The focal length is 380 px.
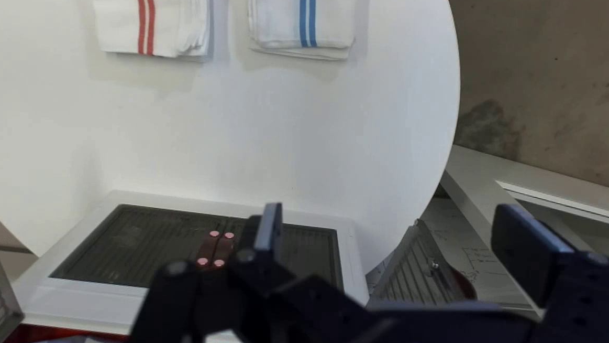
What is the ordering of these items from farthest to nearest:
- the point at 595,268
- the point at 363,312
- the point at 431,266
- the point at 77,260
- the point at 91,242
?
the point at 91,242
the point at 77,260
the point at 431,266
the point at 595,268
the point at 363,312

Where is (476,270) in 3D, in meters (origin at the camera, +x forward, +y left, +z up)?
(1.228, -0.558, -0.321)

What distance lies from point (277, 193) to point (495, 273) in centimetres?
86.9

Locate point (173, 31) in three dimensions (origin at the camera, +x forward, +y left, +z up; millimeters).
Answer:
(602, 203, 217)

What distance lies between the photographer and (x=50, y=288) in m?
0.504

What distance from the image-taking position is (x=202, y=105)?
690mm

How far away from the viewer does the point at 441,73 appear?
648 millimetres

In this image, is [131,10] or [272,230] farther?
[131,10]

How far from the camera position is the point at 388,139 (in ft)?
2.298

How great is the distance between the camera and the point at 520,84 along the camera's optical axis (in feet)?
4.856

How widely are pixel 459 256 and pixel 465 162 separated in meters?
0.342

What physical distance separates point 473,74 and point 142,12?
1.261m

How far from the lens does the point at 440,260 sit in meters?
0.330

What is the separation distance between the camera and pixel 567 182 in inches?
60.20

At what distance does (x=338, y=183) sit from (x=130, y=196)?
0.401 meters

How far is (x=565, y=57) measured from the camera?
1.429m

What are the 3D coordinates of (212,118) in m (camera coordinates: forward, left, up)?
(0.699, 0.166, 0.095)

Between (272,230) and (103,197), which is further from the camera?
(103,197)

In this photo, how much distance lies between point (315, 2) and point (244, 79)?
17.6 cm

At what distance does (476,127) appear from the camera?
1.567 meters

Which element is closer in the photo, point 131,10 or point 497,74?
point 131,10

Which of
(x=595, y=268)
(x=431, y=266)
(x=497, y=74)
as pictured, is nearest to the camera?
(x=595, y=268)

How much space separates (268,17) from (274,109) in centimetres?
15.7
